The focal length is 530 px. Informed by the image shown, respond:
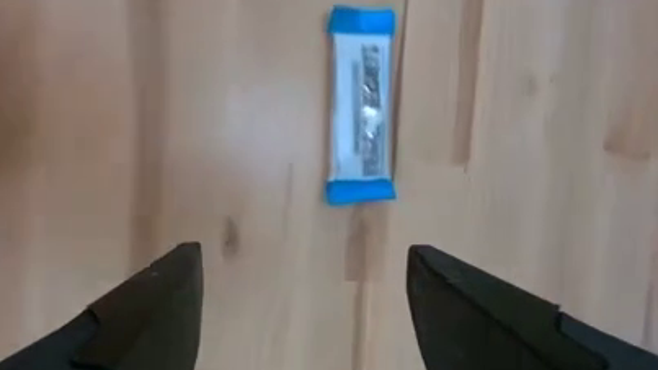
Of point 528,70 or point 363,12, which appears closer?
point 363,12

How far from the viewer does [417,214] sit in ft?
0.95

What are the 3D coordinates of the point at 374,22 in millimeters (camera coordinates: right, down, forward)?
(22, -80, 264)

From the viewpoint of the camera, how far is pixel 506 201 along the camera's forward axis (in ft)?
1.01

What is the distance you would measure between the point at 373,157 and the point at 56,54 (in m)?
0.16

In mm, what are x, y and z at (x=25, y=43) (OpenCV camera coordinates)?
(-133, -63, 215)

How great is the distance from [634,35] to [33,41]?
1.074 ft

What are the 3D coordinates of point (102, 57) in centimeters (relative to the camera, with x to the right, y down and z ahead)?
(-10.3, -5.8, 22.7)

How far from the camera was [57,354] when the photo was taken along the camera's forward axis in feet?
0.19

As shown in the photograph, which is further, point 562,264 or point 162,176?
point 562,264

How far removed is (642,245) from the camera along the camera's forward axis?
345 millimetres

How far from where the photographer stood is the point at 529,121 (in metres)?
0.31

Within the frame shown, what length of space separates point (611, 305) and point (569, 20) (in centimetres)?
17.1

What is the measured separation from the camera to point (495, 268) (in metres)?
0.31

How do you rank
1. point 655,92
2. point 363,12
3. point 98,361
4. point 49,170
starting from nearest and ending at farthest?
1. point 98,361
2. point 49,170
3. point 363,12
4. point 655,92

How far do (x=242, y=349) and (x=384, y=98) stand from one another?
0.472ft

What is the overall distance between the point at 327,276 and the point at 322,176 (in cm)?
5.1

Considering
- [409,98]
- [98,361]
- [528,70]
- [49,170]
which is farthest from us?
[528,70]

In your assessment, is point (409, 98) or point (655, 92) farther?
point (655, 92)

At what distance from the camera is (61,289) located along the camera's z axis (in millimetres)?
230

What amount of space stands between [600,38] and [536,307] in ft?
0.94

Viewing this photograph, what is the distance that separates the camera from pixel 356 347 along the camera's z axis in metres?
0.28

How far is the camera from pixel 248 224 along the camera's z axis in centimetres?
25.8
